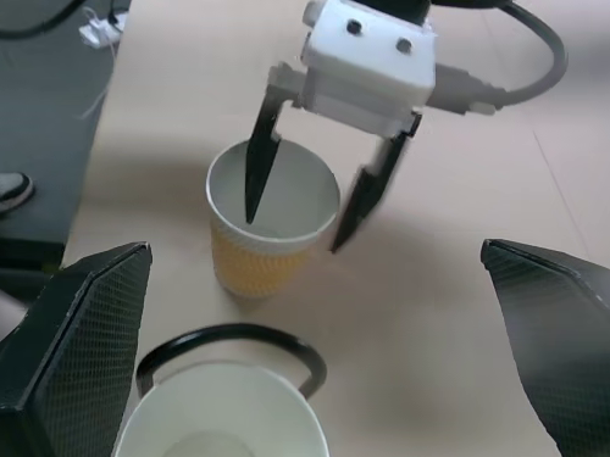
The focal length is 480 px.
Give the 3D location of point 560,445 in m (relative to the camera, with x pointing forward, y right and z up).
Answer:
(0.080, 0.040, -0.034)

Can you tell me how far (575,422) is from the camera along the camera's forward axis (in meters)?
0.08

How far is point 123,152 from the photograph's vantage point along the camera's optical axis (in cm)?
34.9

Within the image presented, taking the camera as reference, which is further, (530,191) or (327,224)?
(530,191)

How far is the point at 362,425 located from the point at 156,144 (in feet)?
0.80

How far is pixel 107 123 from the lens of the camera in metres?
0.36

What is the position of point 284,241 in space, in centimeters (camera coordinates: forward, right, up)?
(22.9, -1.0, -0.6)

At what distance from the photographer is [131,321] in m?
0.09

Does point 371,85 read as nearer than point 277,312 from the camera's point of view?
Yes

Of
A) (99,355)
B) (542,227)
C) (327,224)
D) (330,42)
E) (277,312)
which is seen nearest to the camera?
(99,355)

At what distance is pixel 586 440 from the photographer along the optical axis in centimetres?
7.4

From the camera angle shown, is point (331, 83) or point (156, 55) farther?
point (156, 55)

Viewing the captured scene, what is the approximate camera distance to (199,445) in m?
0.25

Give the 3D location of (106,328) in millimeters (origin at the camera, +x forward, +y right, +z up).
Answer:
(76, -32, -16)

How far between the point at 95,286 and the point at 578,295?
2.88 inches

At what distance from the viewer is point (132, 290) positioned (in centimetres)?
8.9

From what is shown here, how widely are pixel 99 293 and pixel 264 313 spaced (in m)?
0.23

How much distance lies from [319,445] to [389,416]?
0.317ft

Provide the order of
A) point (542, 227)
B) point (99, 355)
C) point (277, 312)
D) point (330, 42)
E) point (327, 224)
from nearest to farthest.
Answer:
1. point (99, 355)
2. point (330, 42)
3. point (327, 224)
4. point (277, 312)
5. point (542, 227)

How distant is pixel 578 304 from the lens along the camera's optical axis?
0.07 meters

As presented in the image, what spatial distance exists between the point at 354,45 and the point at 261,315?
178mm

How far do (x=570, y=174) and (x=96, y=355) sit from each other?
1.534 ft

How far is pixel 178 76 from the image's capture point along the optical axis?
407mm
